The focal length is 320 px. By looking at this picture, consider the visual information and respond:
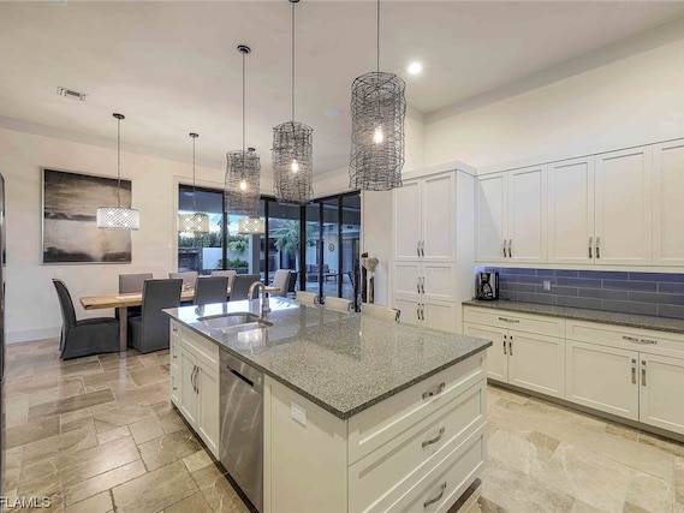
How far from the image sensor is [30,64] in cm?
341

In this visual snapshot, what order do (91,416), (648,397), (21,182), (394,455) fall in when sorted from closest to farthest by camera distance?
(394,455), (648,397), (91,416), (21,182)

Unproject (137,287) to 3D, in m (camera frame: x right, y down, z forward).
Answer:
(-3.31, 0.51, 5.41)

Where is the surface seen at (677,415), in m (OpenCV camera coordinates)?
(2.46, 1.16, 2.26)

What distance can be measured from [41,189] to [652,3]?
7.52m

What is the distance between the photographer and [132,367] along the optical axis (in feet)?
13.1

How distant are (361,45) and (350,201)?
3884 millimetres

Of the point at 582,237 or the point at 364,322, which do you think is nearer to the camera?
the point at 364,322

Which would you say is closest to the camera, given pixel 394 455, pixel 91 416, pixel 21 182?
pixel 394 455

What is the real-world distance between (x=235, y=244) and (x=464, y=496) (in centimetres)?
640

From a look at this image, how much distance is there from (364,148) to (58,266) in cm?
548

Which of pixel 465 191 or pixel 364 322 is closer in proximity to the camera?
pixel 364 322

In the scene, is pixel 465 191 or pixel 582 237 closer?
pixel 582 237

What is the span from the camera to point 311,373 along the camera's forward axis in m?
1.45

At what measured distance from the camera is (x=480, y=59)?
3191mm

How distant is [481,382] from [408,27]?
113 inches

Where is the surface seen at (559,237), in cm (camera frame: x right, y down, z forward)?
(209, -18, 300)

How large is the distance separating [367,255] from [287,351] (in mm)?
3804

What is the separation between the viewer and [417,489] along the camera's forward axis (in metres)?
1.44

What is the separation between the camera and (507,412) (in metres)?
2.78

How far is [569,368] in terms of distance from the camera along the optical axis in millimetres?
2750

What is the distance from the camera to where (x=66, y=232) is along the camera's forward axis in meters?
5.23

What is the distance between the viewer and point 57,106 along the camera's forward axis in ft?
14.3
